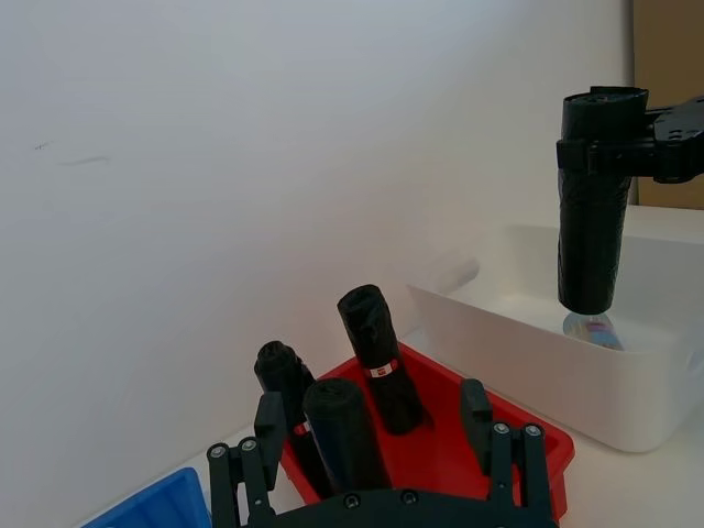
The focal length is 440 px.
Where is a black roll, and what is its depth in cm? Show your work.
Pixel: (363, 308)
Edges: (362, 367), (399, 353)
Size in the image = √((399 − 362)² + (367 − 353)²) = 40 px
Physical size ≈ 3.8 cm
Depth = focal length × physical size ÷ size in the image = 440 × 3.8 ÷ 40 = 41.8 cm
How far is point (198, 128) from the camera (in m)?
0.456
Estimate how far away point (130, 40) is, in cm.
41.4
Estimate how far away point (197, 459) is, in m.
0.514
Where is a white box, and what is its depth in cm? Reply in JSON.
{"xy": [492, 314], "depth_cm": 41.4}
